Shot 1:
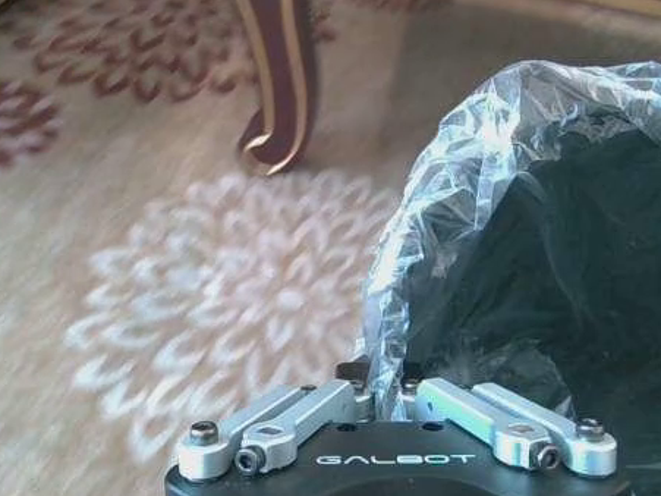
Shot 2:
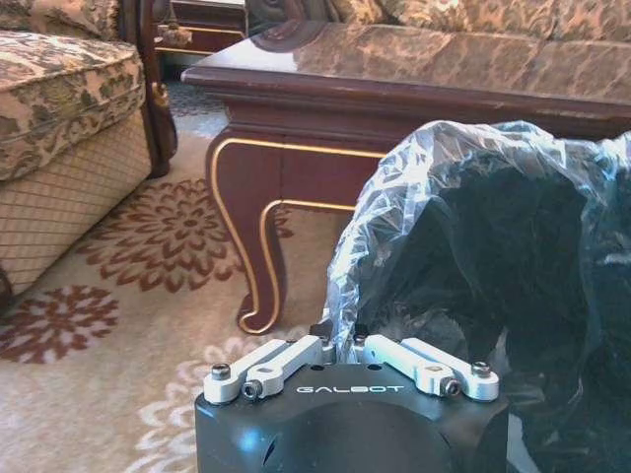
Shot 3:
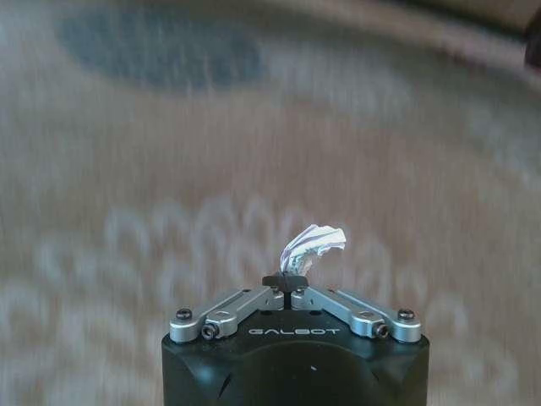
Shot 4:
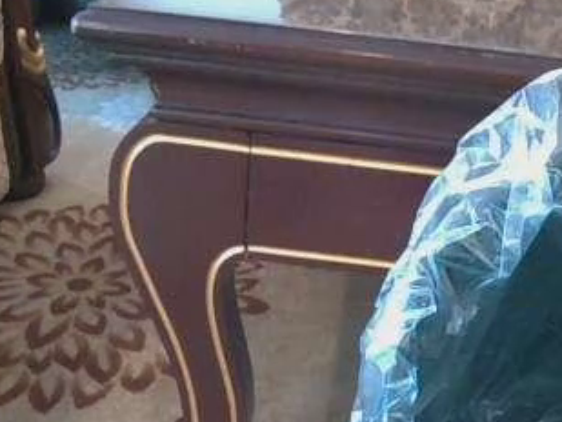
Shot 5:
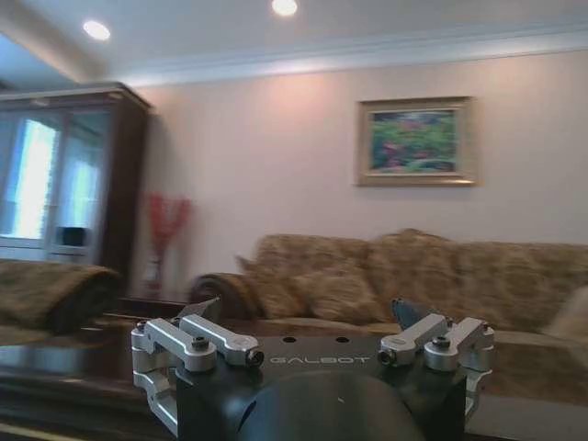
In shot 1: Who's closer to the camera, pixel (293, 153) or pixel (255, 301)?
pixel (255, 301)
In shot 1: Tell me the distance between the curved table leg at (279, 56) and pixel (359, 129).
25.0 centimeters
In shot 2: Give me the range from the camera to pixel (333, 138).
54.0 centimeters
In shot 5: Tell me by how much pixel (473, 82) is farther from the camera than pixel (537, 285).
58.6 centimeters
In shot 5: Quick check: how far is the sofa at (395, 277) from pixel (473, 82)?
148.1 centimeters
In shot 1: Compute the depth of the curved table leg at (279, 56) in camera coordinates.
66.6 centimeters
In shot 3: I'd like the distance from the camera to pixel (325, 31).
91.0 centimeters
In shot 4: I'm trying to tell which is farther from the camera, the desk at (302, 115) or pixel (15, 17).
pixel (15, 17)
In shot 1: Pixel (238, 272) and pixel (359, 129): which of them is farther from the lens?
pixel (359, 129)
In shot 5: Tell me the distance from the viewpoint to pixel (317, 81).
270.9 centimeters
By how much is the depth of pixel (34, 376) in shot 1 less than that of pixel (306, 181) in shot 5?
201.5 centimeters
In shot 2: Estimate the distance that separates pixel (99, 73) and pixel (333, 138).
58.6 centimeters
